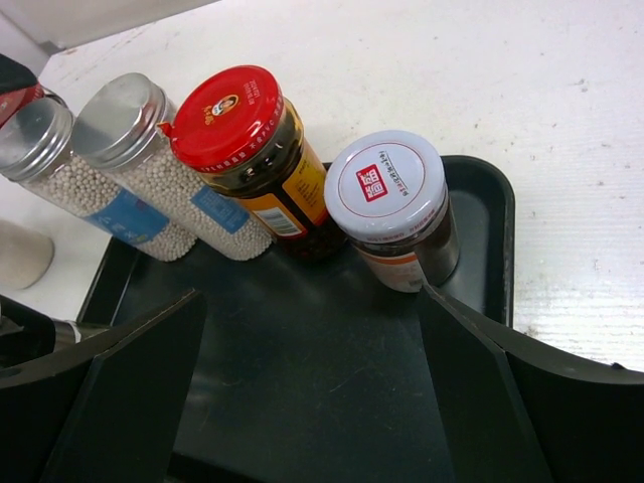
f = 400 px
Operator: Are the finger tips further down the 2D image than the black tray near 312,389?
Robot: Nope
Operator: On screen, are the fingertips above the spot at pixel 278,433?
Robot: Yep
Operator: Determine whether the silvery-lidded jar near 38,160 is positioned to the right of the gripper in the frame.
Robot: Nope
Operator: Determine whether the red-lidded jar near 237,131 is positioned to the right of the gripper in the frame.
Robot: Nope
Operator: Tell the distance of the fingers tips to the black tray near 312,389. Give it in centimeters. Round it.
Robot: 14 cm
